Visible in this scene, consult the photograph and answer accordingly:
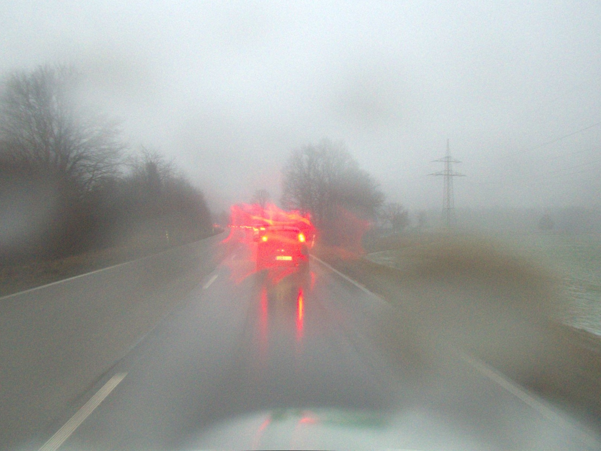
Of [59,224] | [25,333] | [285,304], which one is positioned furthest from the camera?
[59,224]

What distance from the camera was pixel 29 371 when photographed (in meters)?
6.38

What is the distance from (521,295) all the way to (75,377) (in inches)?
1446

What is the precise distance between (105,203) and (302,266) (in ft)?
85.4

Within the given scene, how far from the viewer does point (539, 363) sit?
6.74 m

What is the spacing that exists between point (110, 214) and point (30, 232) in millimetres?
14033

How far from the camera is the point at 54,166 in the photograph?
34.0 metres

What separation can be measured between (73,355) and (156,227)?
3282cm

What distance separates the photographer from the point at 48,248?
27.8m

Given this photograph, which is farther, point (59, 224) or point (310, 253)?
point (59, 224)

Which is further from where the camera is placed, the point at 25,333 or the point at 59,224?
the point at 59,224

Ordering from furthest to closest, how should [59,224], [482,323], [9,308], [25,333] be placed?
[59,224]
[9,308]
[482,323]
[25,333]

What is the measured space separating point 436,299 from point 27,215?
70.0ft

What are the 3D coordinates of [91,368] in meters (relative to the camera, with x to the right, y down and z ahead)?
(-2.24, 1.46, 6.46)

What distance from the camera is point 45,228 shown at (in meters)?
28.6

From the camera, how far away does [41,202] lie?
28.6 m

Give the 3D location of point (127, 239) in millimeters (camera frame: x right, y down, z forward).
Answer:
(-11604, 921, 40317)

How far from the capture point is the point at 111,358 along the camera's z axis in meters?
6.75

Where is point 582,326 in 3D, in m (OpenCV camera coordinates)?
(11.81, 4.05, 25.78)

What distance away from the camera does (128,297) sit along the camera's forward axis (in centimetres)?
1234

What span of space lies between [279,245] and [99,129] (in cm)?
2516

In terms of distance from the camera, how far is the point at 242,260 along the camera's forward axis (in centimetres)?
1802
